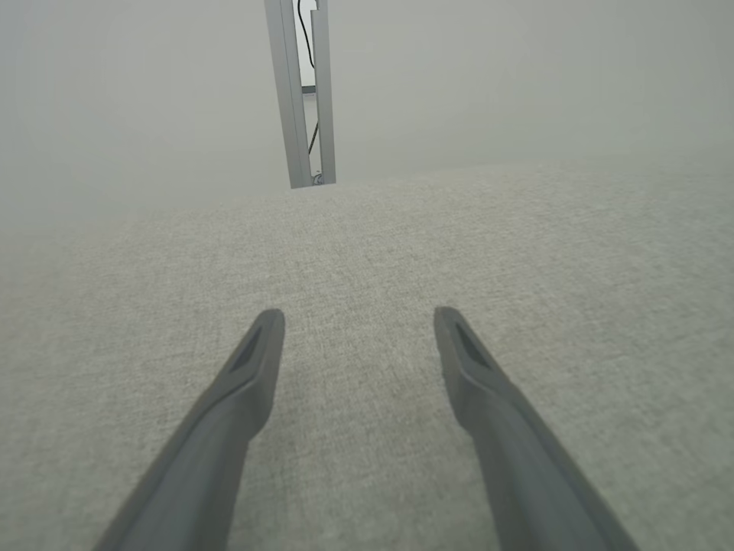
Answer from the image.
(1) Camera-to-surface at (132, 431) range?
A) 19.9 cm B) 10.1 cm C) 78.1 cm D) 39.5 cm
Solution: B
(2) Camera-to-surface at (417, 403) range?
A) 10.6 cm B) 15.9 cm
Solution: A
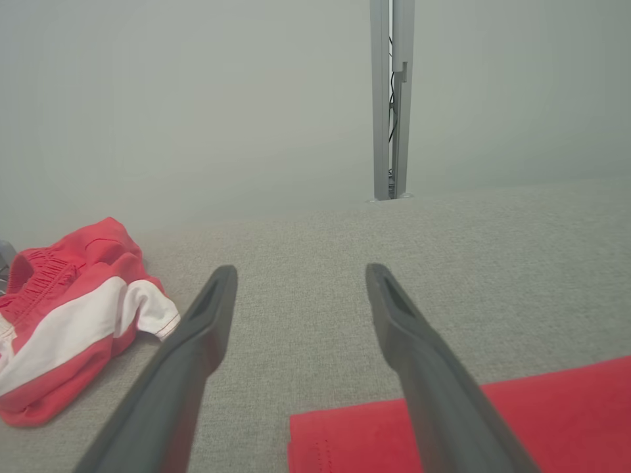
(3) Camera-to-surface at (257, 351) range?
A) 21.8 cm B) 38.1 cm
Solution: A
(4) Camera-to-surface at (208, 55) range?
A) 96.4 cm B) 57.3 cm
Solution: B
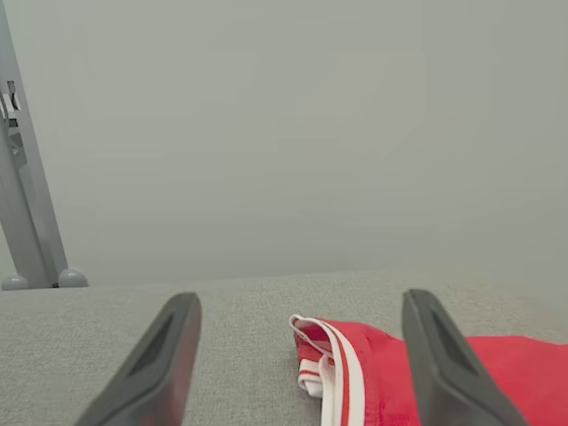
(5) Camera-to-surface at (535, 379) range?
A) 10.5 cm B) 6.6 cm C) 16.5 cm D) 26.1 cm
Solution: D
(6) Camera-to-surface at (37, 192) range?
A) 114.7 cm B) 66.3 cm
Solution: B
